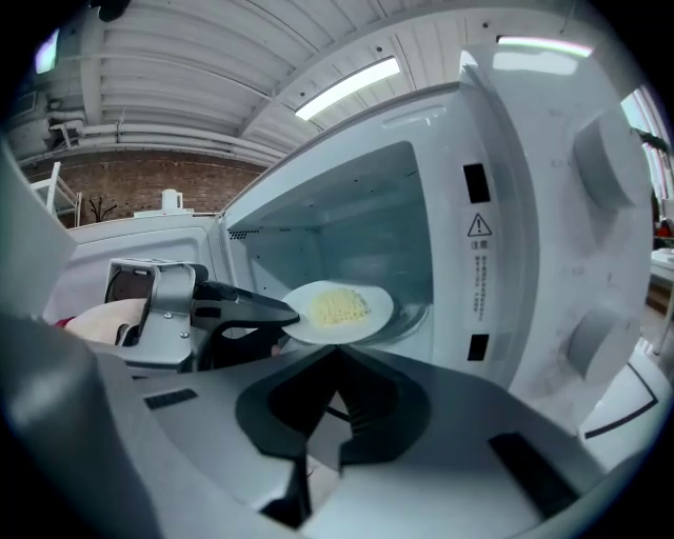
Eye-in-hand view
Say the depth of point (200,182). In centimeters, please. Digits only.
148.4
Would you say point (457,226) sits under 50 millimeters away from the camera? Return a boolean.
False
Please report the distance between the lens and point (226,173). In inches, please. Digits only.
69.2
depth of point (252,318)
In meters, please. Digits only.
0.129
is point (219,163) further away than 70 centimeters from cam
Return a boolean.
True
